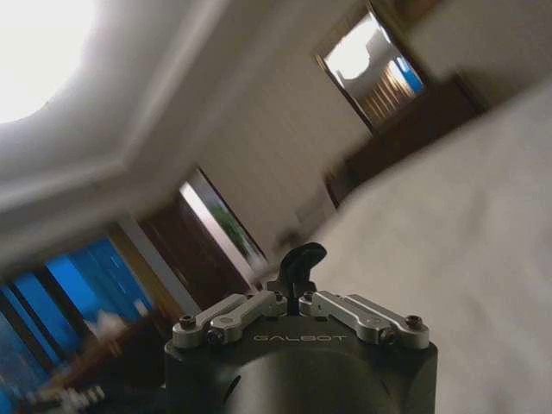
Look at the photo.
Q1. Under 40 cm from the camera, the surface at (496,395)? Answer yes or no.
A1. Yes.

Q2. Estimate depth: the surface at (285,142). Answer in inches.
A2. Around 156.1 in.

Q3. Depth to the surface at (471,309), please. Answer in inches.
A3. Around 13.2 in.

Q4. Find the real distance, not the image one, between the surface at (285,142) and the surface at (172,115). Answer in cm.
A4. Around 132.2 cm.

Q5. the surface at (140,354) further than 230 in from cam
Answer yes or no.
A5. No.

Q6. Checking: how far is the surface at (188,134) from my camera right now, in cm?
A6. Around 441.8 cm.

